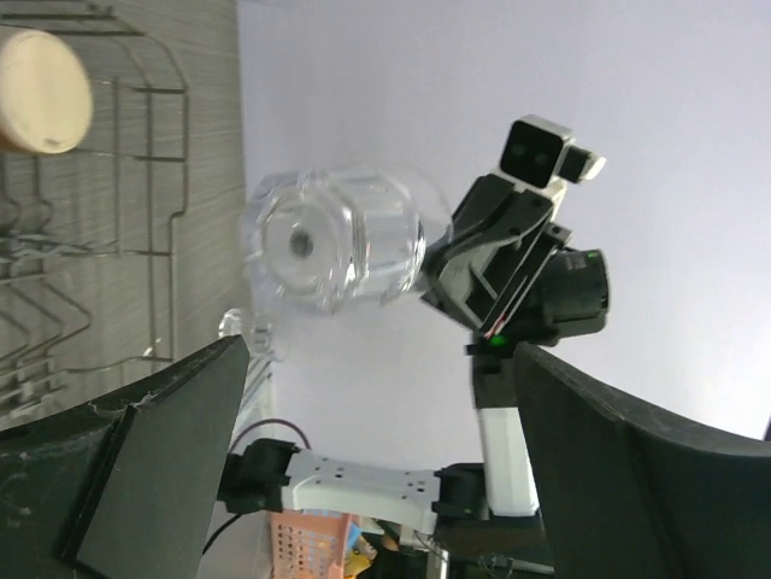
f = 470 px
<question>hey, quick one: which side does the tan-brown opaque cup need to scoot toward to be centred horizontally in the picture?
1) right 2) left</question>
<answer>1)</answer>
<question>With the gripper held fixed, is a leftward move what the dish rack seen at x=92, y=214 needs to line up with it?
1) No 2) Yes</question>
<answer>1)</answer>
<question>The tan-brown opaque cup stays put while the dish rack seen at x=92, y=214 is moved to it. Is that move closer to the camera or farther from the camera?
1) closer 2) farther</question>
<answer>1)</answer>
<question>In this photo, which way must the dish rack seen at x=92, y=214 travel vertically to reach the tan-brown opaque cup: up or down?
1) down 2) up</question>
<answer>2)</answer>
